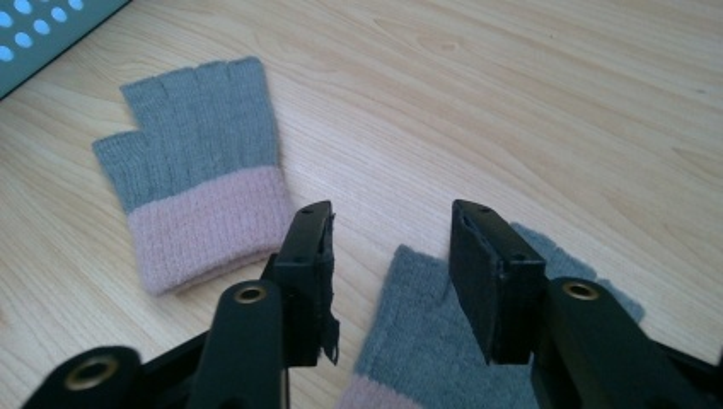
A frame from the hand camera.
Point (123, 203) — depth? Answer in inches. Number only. 7.9
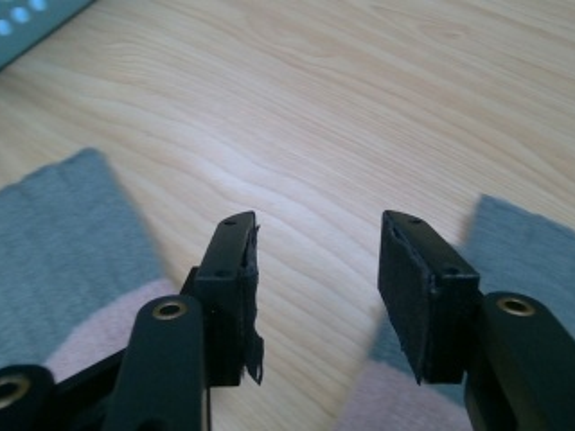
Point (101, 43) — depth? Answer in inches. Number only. 11.0
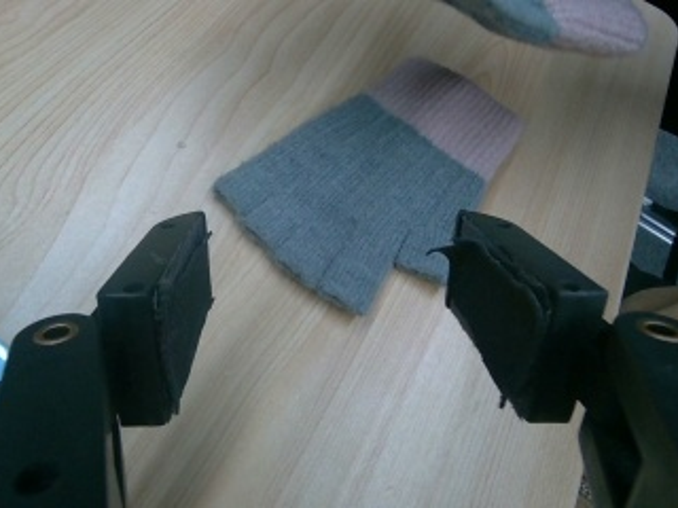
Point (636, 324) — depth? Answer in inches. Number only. 2.9
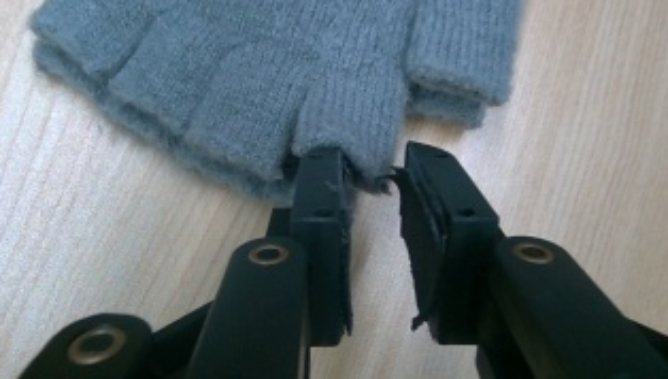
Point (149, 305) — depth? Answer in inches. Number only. 4.7
